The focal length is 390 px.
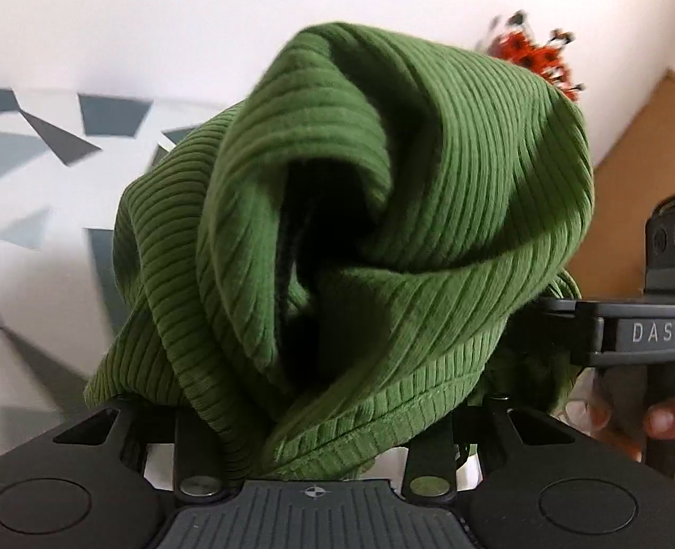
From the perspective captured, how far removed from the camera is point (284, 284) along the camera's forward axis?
0.229ft

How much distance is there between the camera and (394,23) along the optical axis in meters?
0.59

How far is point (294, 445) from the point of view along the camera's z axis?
0.229 ft

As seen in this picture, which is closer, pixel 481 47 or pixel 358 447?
pixel 358 447

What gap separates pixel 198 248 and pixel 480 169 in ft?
0.18

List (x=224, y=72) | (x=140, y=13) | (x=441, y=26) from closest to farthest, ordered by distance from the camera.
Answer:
1. (x=140, y=13)
2. (x=224, y=72)
3. (x=441, y=26)

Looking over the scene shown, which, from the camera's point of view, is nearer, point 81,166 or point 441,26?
point 81,166

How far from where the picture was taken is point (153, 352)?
8.3 cm

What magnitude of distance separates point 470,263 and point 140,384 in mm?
79

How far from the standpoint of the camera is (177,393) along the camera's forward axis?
0.276 feet

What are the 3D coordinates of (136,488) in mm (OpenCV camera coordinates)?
(-34, 37, 54)

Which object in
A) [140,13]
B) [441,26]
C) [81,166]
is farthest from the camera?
[441,26]

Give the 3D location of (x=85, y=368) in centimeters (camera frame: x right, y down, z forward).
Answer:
(-14.9, 5.6, 19.4)

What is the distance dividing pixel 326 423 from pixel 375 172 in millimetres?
45

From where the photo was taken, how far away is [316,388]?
7.7cm

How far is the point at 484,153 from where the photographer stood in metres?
0.06

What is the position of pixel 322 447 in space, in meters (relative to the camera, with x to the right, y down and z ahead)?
(-0.003, 0.033, 0.071)

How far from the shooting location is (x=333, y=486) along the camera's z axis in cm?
6.0

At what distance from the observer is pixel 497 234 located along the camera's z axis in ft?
0.23

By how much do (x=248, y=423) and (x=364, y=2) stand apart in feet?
2.18

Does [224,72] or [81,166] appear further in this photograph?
[224,72]

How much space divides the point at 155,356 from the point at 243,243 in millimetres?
41

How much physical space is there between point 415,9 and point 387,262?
0.72m
